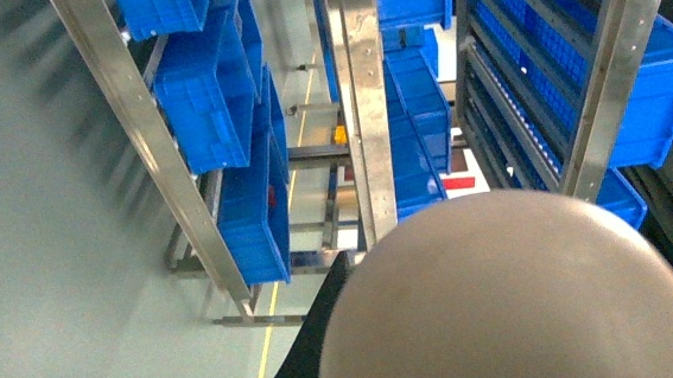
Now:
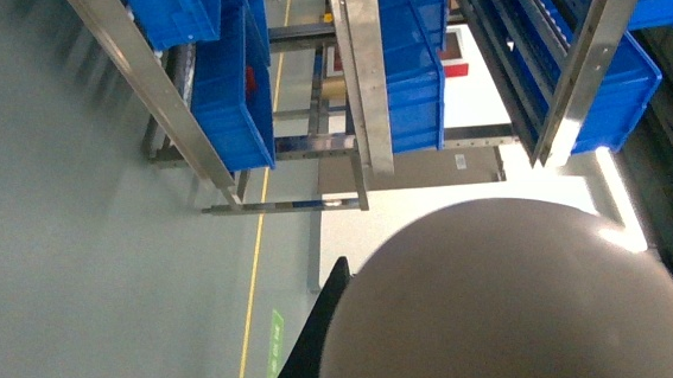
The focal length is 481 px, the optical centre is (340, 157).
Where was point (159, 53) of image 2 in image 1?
[195, 176]
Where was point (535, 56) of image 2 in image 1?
[532, 183]
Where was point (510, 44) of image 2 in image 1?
[510, 170]
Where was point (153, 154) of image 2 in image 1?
[174, 265]
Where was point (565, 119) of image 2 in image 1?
hidden
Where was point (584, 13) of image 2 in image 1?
[569, 153]
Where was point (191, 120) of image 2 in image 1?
[216, 234]
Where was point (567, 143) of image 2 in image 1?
hidden
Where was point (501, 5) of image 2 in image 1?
[499, 136]
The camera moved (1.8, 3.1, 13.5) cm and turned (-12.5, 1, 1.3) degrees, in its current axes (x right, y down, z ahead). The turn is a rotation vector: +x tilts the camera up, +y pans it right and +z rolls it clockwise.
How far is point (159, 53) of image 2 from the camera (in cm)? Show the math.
Same point in image 1: (195, 176)
Lens distortion: small
Without the rotation = (195, 176) rotated by (12.5, -1, -1.3) degrees = (183, 73)
Parallax in x = 183 - 159 = 24 px
Pixels from centre = 183 - 340 = -157 px
Depth = (focal length * move right - pixels from centre * move ahead) / parallax = (481 * 1.8 - (-157) * 13.5) / 24 = (865.8 - (-2119.5)) / 24 = 2985.3 / 24 = 124.4 cm
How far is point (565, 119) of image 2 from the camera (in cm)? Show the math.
Same point in image 1: hidden, so can't triangulate
Depth: about 127.6 cm
